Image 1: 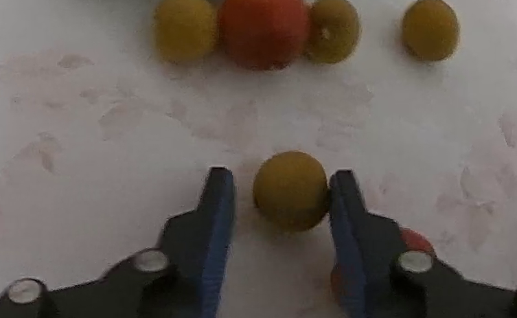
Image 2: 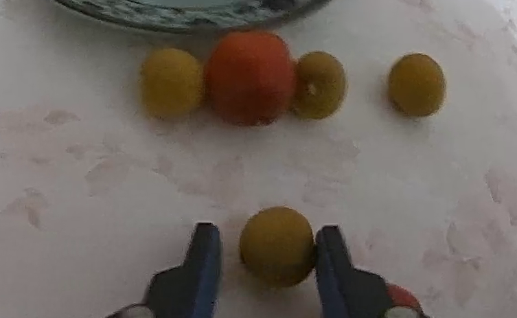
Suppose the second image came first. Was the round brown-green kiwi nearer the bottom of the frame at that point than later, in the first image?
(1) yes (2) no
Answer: (1) yes
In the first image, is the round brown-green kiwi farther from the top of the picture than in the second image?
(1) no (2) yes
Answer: (1) no
